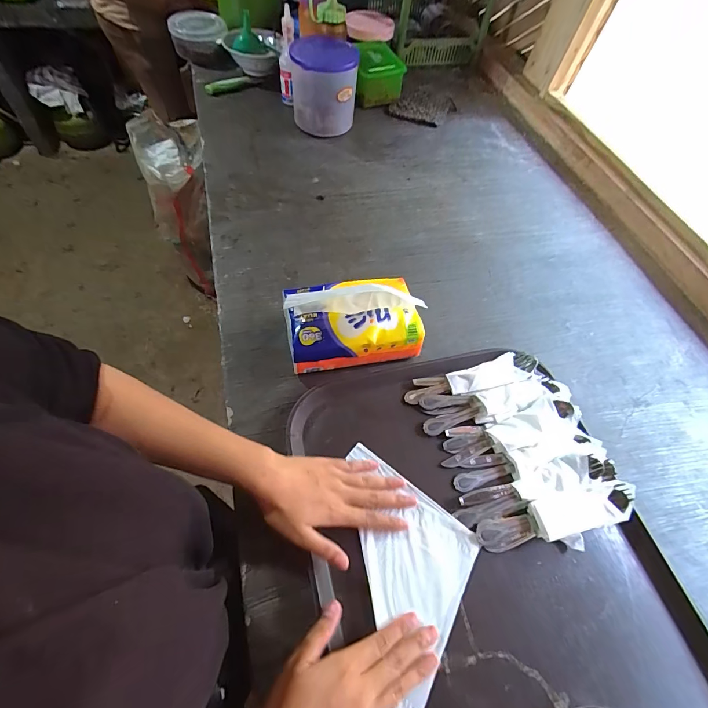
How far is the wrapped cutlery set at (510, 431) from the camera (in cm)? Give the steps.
Endpoints: (442, 447), (576, 411)
Physical size ≈ 17.3 cm
Size in the image = √((576 − 442)² + (447 − 411)²) = 139 px
Focal length ≈ 360 px
Depth = focal length × physical size / size in the image = 360 × 17.3 / 139 = 44.8 cm
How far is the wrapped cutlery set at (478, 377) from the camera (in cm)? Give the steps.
Endpoints: (403, 396), (538, 360)
Physical size ≈ 19.0 cm
Size in the image = √((538 − 403)² + (396 − 360)²) = 140 px
Depth = focal length × physical size / size in the image = 360 × 19.0 / 140 = 48.9 cm
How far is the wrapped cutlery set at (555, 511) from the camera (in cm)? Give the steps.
Endpoints: (478, 541), (633, 507)
Physical size ≈ 17.5 cm
Size in the image = √((633 − 478)² + (541 − 507)²) = 159 px
Depth = focal length × physical size / size in the image = 360 × 17.5 / 159 = 39.6 cm
